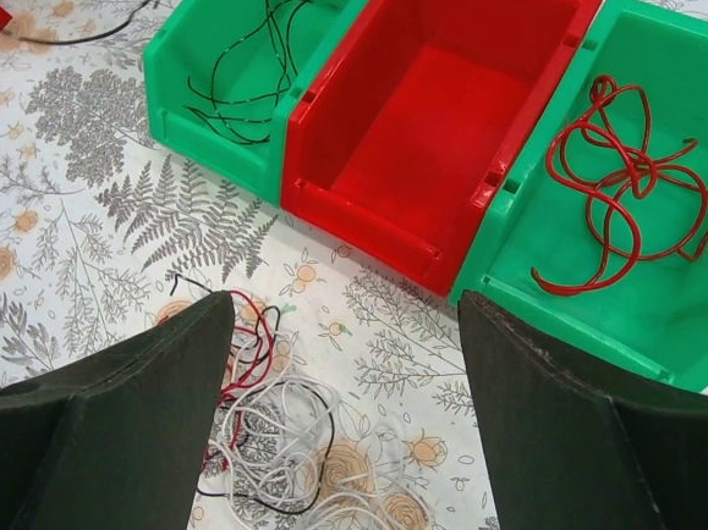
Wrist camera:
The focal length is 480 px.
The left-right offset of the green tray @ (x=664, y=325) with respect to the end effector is 18 centimetres to the right.
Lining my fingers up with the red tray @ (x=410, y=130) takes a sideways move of 4 centimetres to the right.
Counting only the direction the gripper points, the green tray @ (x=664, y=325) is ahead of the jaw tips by 5 centimetres.
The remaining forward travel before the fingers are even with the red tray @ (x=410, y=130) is 20 centimetres.
